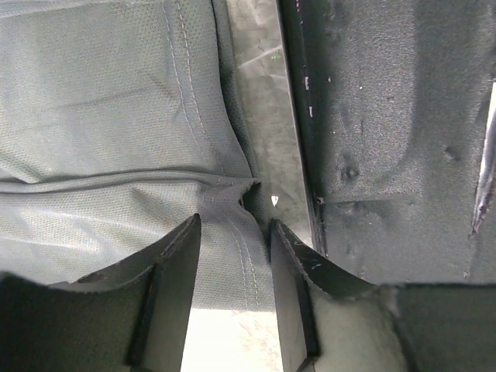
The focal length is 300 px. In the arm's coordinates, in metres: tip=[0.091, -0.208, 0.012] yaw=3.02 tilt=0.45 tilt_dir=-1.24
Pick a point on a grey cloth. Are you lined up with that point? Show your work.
Grey cloth: at (119, 143)
Where the gripper would land: (234, 224)
Gap right in the picture ≈ -0.057 m
Gap up in the picture ≈ 0.036 m
Picture right, in the arm's axes = (cos(yaw), sin(yaw)) = (cos(3.02), sin(3.02)) = (-0.993, 0.121)
Picture up, in the arm's axes = (-sin(yaw), cos(yaw)) = (-0.121, -0.993)
Move = gap right × picture right + gap up × picture up = -0.057 × (-0.993, 0.121) + 0.036 × (-0.121, -0.993) = (0.052, -0.043) m
Target = tip + move = (0.091, -0.208) + (0.052, -0.043) = (0.143, -0.251) m
Length of the move = √(0.052² + (-0.043)²) = 0.067 m
Lined up (within 0.02 m)? 0.067 ≥ 0.02, so no
